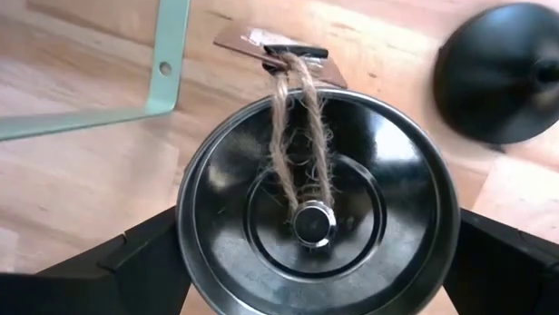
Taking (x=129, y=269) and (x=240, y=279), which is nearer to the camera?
(x=129, y=269)

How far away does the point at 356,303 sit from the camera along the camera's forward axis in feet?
0.27

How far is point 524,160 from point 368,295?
0.14 m

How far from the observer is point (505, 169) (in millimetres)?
165

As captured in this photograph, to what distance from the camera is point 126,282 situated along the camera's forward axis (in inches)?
2.41

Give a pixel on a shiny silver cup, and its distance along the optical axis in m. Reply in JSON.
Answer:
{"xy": [317, 210], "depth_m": 0.078}

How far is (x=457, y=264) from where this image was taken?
81mm

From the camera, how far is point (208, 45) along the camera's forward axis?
15.9 cm

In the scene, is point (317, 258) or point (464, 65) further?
point (464, 65)

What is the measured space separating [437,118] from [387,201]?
10.4 cm

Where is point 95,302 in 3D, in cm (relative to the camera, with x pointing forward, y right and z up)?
(5.3, -3.3, -2.6)

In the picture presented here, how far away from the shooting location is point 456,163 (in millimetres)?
165

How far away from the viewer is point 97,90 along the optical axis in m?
0.17

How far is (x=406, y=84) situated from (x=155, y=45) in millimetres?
137

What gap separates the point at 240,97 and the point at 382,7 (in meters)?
0.09

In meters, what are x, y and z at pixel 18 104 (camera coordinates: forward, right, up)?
(0.172, -0.150, 0.030)

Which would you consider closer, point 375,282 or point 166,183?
point 375,282

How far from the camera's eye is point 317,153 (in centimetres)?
7.9
